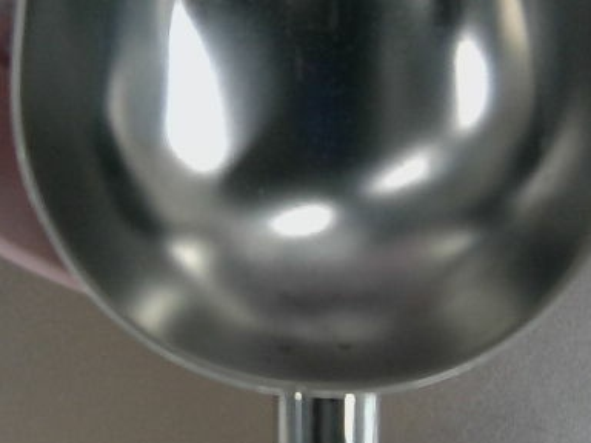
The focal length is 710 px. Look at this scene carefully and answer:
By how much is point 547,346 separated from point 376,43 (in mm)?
226

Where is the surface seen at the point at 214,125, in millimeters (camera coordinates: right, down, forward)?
(-13, -16, 119)

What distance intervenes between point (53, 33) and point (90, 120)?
0.055 feet

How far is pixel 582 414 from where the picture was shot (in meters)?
0.337

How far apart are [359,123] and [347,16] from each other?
1.8 cm

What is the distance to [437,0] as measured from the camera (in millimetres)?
124

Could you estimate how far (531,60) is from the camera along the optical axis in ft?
0.418

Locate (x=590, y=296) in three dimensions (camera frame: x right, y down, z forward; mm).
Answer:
(121, 31, 297)

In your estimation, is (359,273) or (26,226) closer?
(359,273)

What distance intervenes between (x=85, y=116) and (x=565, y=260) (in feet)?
0.287

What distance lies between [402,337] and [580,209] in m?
0.041

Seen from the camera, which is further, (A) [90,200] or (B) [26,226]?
(B) [26,226]

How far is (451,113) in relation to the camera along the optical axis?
0.406 feet

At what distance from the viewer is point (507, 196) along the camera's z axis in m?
0.125

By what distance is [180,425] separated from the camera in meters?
0.299

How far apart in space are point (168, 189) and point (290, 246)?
2.3cm

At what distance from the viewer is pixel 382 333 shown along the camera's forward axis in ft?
0.383

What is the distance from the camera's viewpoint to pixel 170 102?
119 millimetres

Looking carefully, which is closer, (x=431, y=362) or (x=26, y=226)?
(x=431, y=362)

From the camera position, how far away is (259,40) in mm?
119

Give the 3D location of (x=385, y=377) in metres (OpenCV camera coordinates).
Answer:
(0.014, 0.025, 0.114)
